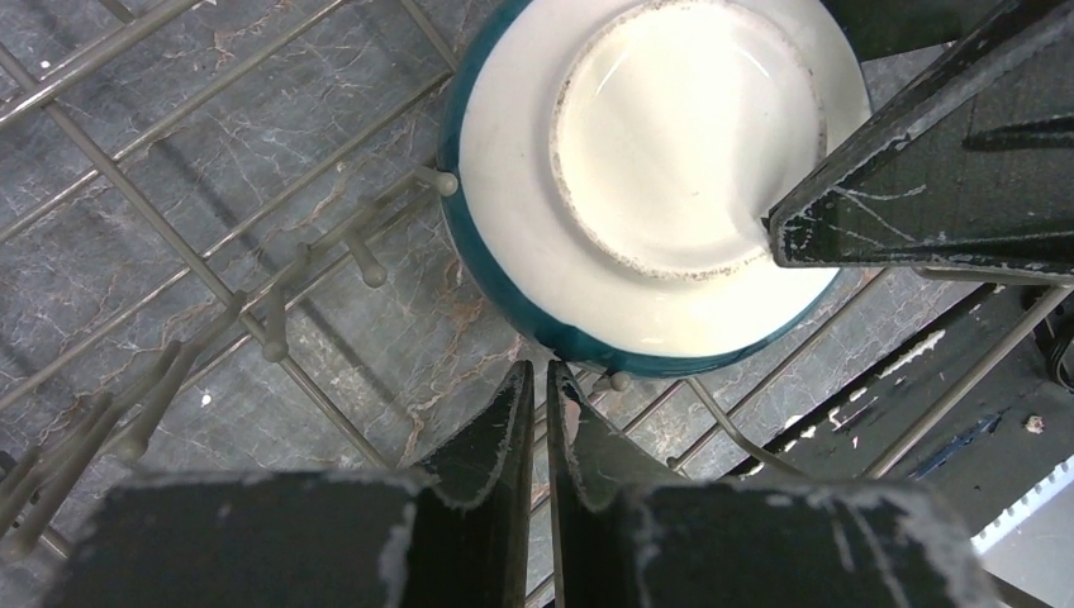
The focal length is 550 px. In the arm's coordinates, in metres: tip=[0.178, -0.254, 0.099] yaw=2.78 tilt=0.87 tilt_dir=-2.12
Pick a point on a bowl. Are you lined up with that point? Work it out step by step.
Bowl: pixel (646, 114)
Where the gripper would land if lowered vertically: (495, 343)
Offset right in the image ≈ 0.018 m
Offset up in the image ≈ 0.060 m
Image right, in the arm's axes = (cos(yaw), sin(yaw)) = (cos(2.78), sin(2.78)) = (-0.935, 0.354)
Image up, in the arm's axes = (-sin(yaw), cos(yaw)) = (-0.354, -0.935)
Move = offset right × image right + offset up × image up = 0.018 × (-0.935, 0.354) + 0.060 × (-0.354, -0.935) = (-0.038, -0.050) m
New position = tip + move = (0.178, -0.254) + (-0.038, -0.050) = (0.140, -0.304) m
Distance to move = √((-0.038)² + (-0.050)²) = 0.063 m
Lined up (within 0.02 m)? 0.063 ≥ 0.02, so no
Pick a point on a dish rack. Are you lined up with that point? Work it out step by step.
Dish rack: pixel (109, 423)
Where the gripper would land if lowered vertically: (495, 343)
Offset right in the image ≈ -0.147 m
Offset up in the image ≈ -0.027 m
Image right, in the arm's axes = (cos(yaw), sin(yaw)) = (cos(2.78), sin(2.78)) = (-0.935, 0.354)
Image up, in the arm's axes = (-sin(yaw), cos(yaw)) = (-0.354, -0.935)
Move = offset right × image right + offset up × image up = -0.147 × (-0.935, 0.354) + (-0.027) × (-0.354, -0.935) = (0.147, -0.027) m
New position = tip + move = (0.178, -0.254) + (0.147, -0.027) = (0.325, -0.281) m
Distance to move = √(0.147² + (-0.027)²) = 0.149 m
Lined up (within 0.02 m)? 0.149 ≥ 0.02, so no
